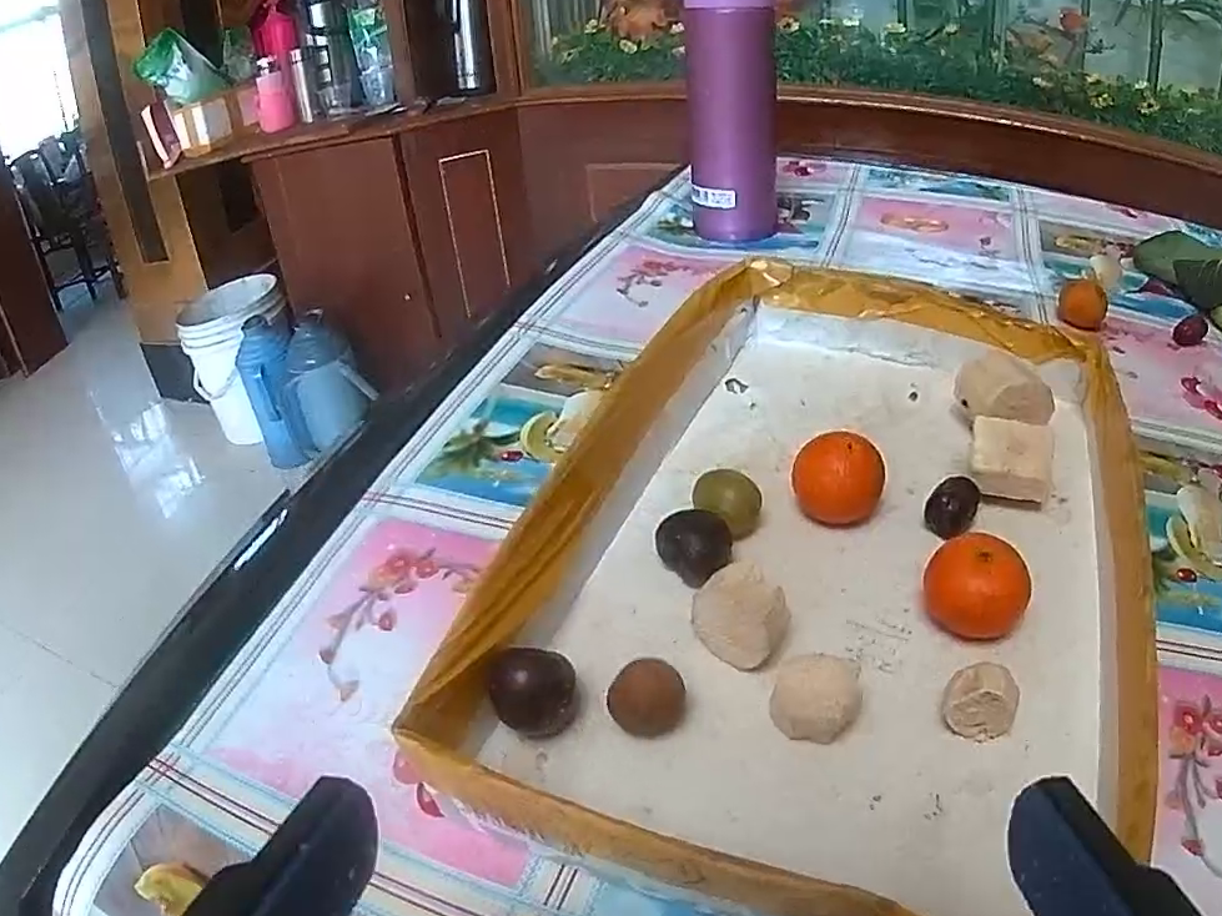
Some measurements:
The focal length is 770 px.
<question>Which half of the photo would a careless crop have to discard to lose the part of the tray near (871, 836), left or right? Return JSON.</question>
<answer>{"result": "right"}</answer>
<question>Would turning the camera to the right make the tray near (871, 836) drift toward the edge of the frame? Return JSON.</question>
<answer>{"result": "no"}</answer>
